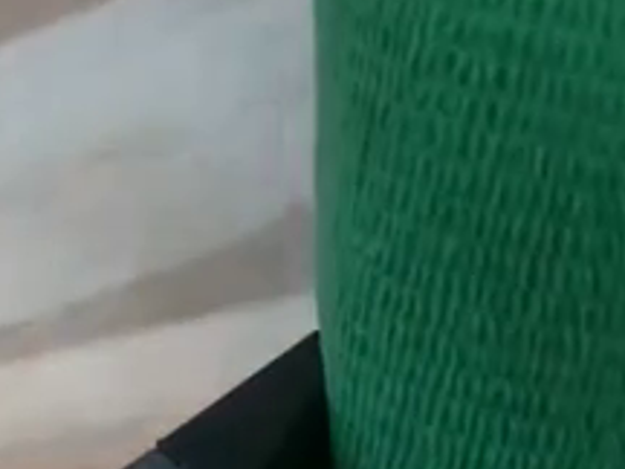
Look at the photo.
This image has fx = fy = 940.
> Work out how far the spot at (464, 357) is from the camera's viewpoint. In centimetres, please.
7.7 cm from the camera.
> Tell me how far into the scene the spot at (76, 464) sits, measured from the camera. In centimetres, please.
The spot at (76, 464) sits about 15.0 cm away.
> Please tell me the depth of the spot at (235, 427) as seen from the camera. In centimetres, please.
It's 8.1 cm away.
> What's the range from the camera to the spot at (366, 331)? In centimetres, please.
Close to 8.1 cm.
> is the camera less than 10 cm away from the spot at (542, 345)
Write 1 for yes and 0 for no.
1
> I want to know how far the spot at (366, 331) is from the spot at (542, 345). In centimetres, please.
Best guess: 1.5 cm.
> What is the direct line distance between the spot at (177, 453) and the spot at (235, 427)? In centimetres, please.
Estimated: 0.6 cm.
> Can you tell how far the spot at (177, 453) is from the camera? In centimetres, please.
Close to 7.7 cm.
